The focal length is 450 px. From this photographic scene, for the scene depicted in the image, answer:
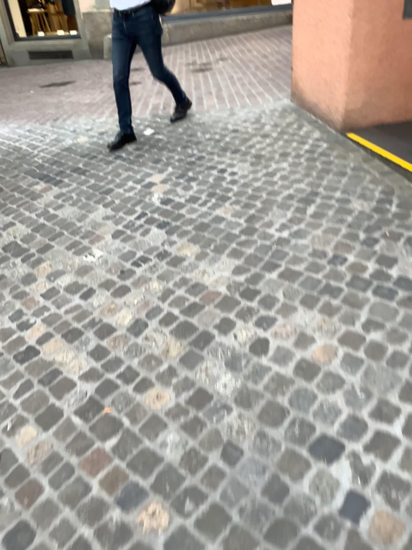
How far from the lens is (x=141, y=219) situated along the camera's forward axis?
8.87ft

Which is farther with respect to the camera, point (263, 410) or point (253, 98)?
point (253, 98)

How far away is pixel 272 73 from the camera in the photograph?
15.4 ft

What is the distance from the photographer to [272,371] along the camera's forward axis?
66.9 inches

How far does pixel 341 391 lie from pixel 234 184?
5.28 feet

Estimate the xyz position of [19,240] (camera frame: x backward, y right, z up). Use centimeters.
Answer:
(-275, -113, 17)

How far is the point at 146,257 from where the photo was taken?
2.41 m

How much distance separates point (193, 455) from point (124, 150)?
8.60ft

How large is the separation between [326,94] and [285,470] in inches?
114

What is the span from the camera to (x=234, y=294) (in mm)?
2068

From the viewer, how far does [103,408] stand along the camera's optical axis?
1688 mm

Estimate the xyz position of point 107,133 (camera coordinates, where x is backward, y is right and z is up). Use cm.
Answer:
(-391, -84, 117)

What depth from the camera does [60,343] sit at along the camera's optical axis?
6.55 feet

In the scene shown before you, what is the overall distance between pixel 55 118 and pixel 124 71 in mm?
1103

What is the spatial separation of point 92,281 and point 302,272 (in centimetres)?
105

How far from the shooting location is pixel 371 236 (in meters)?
2.22

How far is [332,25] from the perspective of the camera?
10.4 feet

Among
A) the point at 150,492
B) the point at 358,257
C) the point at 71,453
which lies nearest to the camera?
the point at 150,492

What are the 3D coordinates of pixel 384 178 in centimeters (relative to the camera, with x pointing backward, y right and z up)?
(-266, 105, 53)

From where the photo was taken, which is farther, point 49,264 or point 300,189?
point 300,189

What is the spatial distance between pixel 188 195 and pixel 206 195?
11cm

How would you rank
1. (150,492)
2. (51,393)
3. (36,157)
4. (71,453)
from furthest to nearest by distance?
(36,157) → (51,393) → (71,453) → (150,492)

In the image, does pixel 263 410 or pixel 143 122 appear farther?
pixel 143 122
